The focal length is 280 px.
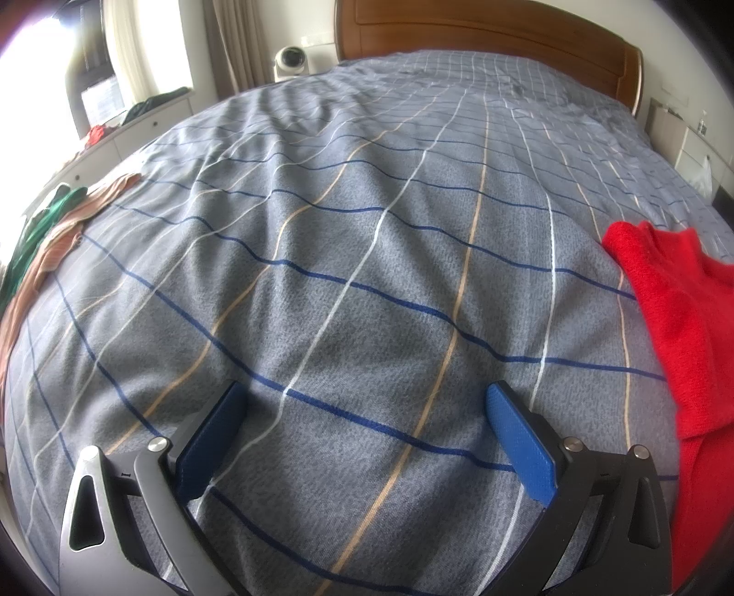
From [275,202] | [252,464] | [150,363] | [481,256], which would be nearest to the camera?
[252,464]

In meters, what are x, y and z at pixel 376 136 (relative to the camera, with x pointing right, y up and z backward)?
(0.011, 0.163, -0.240)

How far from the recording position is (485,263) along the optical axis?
5.11 inches

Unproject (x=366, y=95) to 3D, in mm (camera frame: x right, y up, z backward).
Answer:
(3, 394, -429)

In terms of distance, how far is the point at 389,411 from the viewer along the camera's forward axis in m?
0.088

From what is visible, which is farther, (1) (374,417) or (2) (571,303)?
(2) (571,303)

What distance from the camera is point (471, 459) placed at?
0.080 metres

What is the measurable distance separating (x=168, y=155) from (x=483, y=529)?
0.489 meters

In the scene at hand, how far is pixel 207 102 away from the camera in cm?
138.0

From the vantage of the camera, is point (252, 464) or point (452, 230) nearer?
point (252, 464)

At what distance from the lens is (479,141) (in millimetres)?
242

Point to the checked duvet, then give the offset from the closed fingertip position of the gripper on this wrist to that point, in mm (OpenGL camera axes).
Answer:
(367, 229), offset (1, 75, -18)

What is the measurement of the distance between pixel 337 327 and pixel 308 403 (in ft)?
0.105

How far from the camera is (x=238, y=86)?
1415 mm

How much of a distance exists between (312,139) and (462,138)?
0.155 m

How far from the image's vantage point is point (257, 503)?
0.070 metres

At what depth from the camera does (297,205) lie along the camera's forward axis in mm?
166

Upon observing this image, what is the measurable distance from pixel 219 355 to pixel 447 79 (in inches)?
42.14
